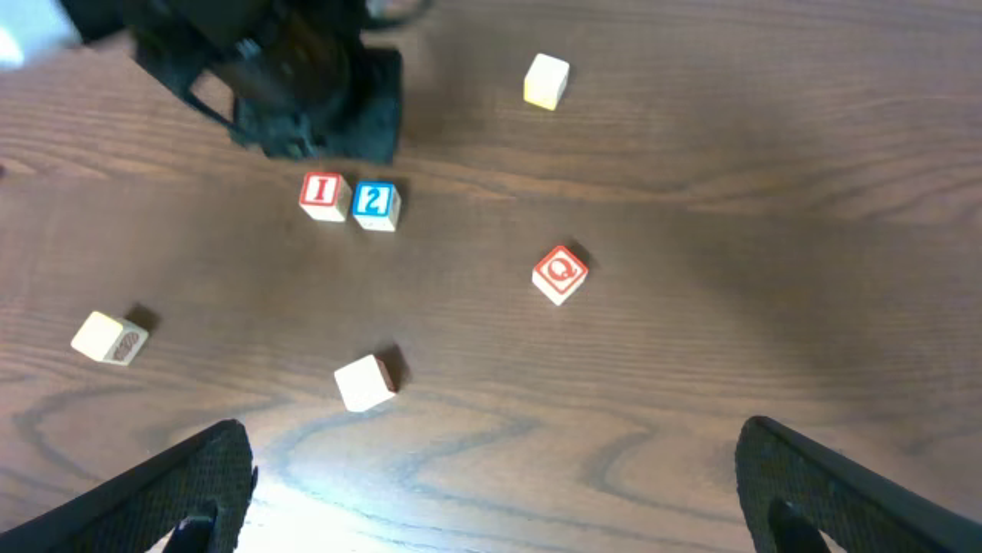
(1) gap between jaw tips and the block at column 560, row 271? (Unit: m) Just the number.
Solution: 0.286
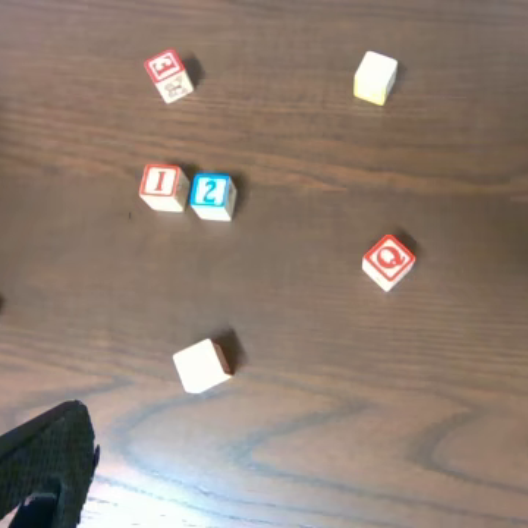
(2) gap between jaw tips and the block at column 200, row 361? (Unit: m) Just the number.
Solution: 0.281
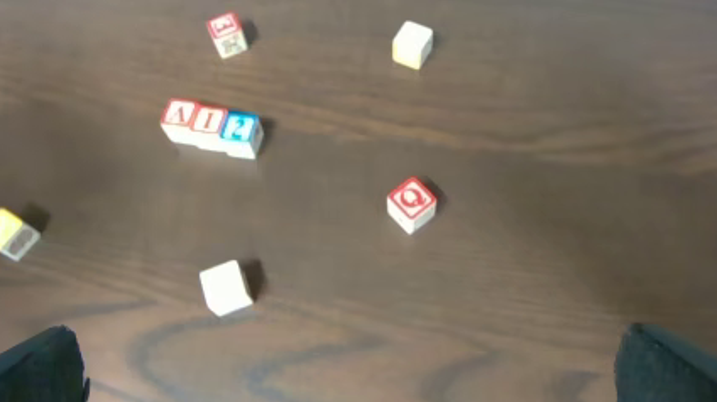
(3) gap between jaw tips and the block at column 411, row 201? (Unit: m) Just the number.
Solution: 0.365
